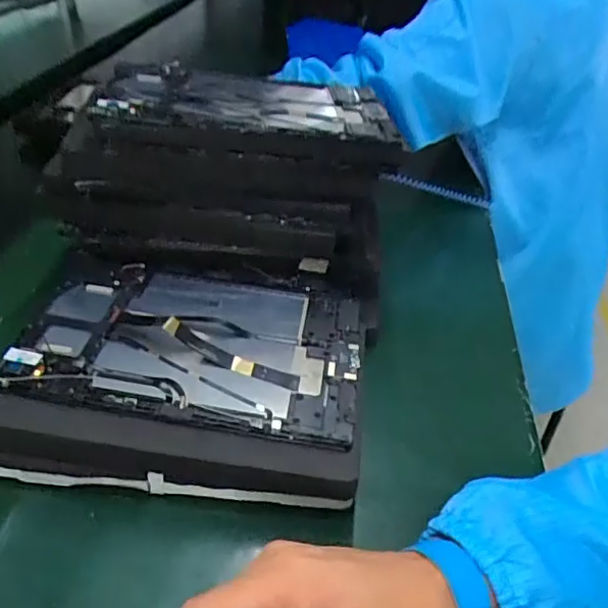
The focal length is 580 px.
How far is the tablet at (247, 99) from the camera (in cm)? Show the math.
Opposite edges: (101, 87), (390, 119)
Physical size ≈ 24.6 cm
Size in pixels = √((390 - 101)² + (119 - 87)²) = 291 px
Distance = focal length × physical size / size in pixels = 580 × 24.6 / 291 = 49.0 cm
